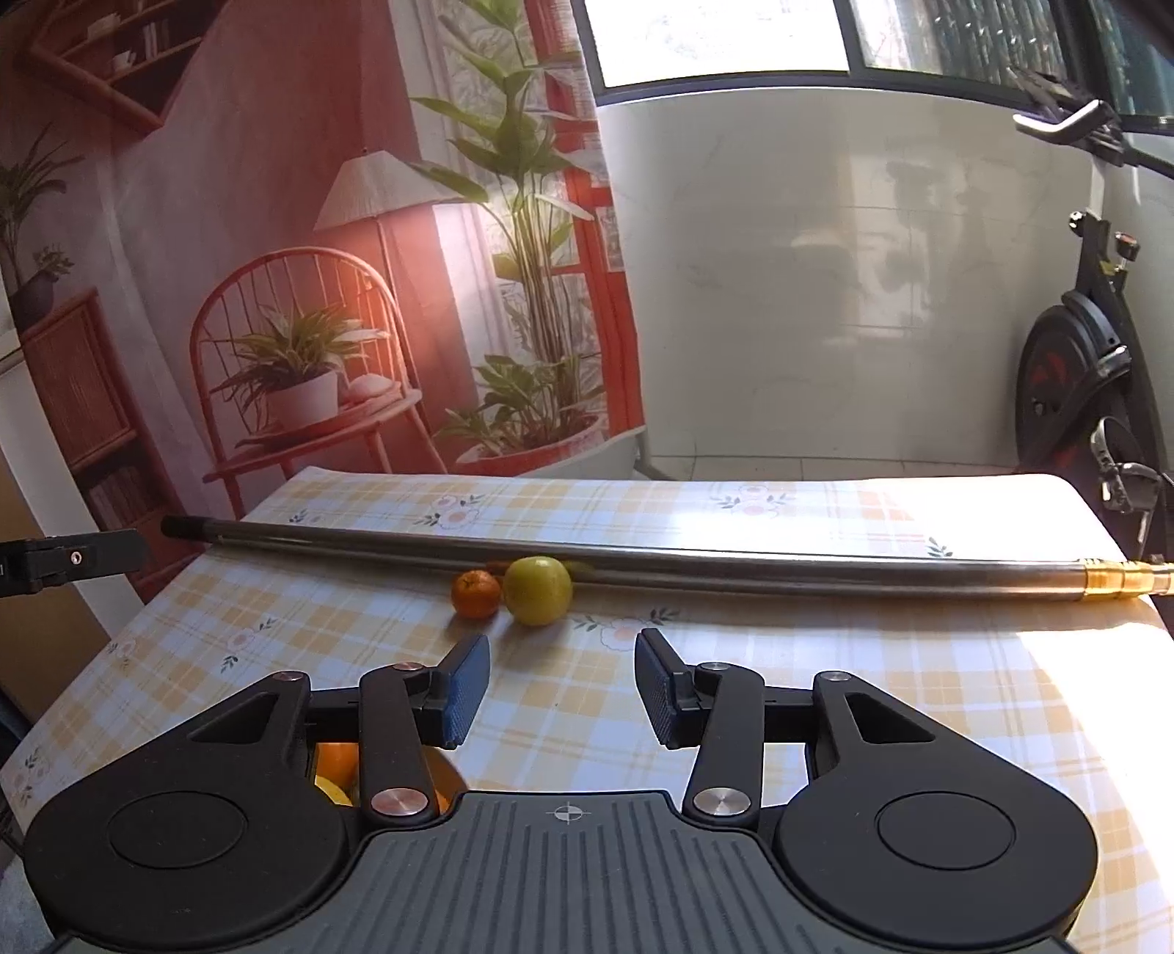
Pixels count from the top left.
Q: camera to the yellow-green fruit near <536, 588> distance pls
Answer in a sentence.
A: The estimated depth of the yellow-green fruit near <536, 588> from the camera is 13.6 inches.
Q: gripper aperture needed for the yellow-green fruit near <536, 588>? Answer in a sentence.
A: Measured across, the yellow-green fruit near <536, 588> comes to 1.8 inches.
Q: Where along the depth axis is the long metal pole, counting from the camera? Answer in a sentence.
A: The z-distance from the camera to the long metal pole is 13.6 inches.
